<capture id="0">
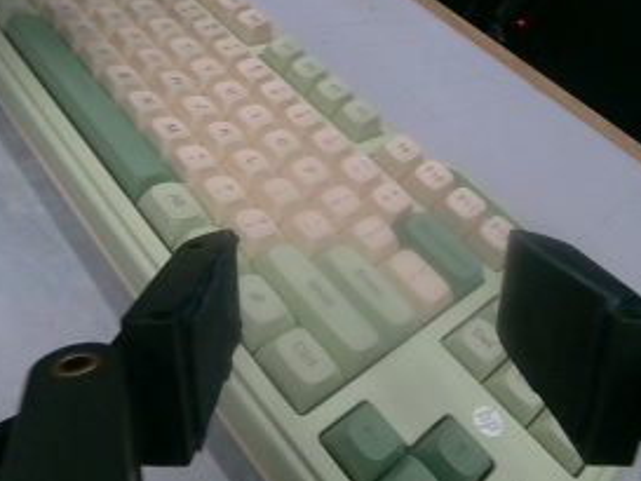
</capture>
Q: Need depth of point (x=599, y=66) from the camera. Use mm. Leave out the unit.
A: 1582
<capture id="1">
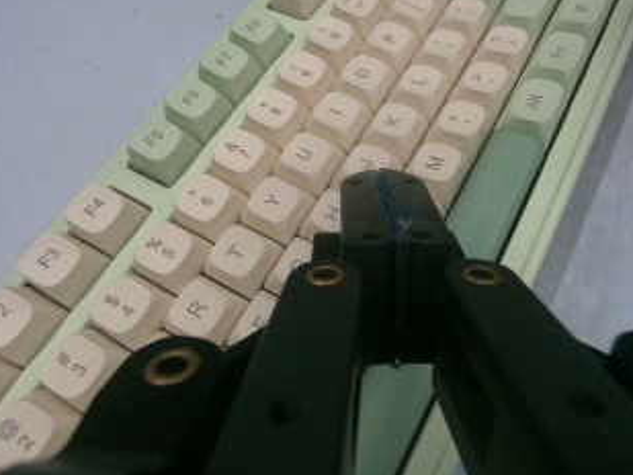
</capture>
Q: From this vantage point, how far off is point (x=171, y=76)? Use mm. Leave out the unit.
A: 220
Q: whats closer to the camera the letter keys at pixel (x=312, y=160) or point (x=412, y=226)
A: point (x=412, y=226)
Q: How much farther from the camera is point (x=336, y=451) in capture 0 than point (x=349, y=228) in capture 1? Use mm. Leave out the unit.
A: 48
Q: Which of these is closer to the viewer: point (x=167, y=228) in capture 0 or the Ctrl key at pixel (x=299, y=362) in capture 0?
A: Ctrl key at pixel (x=299, y=362) in capture 0
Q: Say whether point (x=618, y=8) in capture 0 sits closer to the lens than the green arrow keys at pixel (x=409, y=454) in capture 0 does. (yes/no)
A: No
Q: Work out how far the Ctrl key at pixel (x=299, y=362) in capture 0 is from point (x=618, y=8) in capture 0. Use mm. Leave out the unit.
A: 1799
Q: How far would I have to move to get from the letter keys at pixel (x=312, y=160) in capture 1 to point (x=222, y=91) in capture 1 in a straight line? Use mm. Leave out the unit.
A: 45
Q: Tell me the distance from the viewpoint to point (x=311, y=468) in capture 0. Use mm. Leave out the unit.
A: 134
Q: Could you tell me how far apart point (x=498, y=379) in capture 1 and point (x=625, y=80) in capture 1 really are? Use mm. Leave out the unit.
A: 167
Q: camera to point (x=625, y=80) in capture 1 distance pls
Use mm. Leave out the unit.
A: 165
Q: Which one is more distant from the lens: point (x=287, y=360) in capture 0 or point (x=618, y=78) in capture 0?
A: point (x=618, y=78) in capture 0
